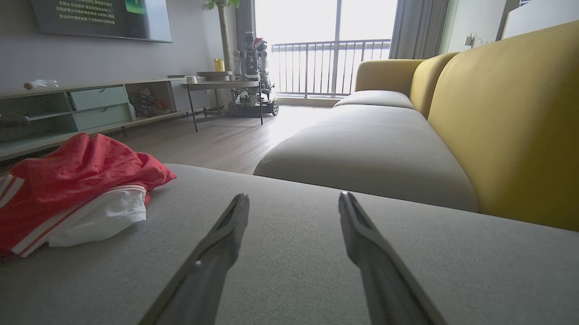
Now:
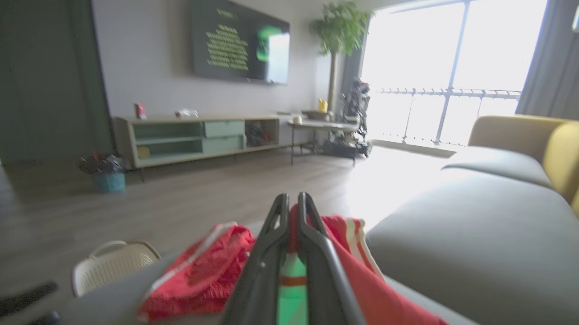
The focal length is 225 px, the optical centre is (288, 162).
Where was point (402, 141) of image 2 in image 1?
[304, 96]
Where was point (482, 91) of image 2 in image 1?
[363, 43]
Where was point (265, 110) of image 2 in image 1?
[153, 74]
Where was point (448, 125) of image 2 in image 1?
[339, 77]
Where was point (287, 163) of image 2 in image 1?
[190, 131]
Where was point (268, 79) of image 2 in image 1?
[148, 37]
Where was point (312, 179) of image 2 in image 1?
[220, 141]
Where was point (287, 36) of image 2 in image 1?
out of view
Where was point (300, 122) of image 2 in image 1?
[195, 81]
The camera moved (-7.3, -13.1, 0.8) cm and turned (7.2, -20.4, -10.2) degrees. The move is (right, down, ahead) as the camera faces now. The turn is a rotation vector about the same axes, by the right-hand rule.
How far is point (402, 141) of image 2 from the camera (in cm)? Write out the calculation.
Same point in image 1: (304, 96)
Lens distortion: small
Without the rotation = (304, 96) rotated by (-7.2, 20.4, 10.2) degrees = (399, 132)
Parallax in y = 132 - 141 = -9 px, too small to triangulate
Depth: about 345.1 cm
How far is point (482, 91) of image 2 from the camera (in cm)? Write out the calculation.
Same point in image 1: (363, 43)
Lens distortion: too large to triangulate
Depth: about 272.2 cm
